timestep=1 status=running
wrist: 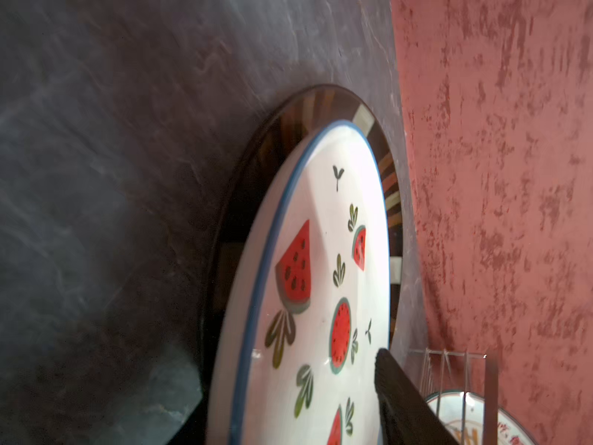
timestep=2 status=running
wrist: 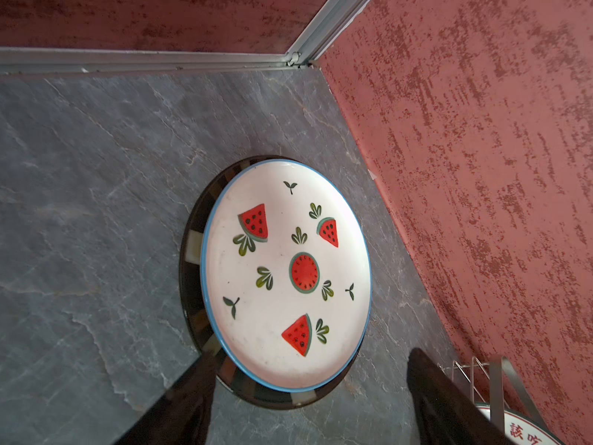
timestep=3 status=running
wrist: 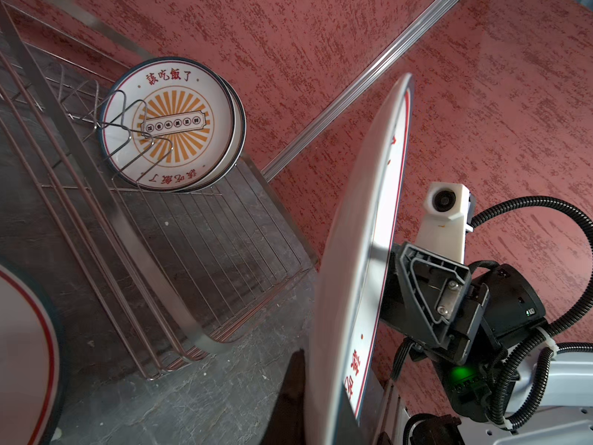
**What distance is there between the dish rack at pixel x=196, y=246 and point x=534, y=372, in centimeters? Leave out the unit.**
45.2

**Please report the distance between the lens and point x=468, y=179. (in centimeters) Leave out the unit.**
65.6

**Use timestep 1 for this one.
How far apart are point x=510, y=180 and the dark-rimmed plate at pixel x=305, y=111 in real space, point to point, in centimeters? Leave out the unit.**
34.8

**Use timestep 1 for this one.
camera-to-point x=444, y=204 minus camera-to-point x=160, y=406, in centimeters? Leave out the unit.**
28.9

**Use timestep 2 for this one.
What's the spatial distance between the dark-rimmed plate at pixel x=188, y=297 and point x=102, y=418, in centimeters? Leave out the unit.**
7.8

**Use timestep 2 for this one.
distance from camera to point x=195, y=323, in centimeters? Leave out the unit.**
18.1

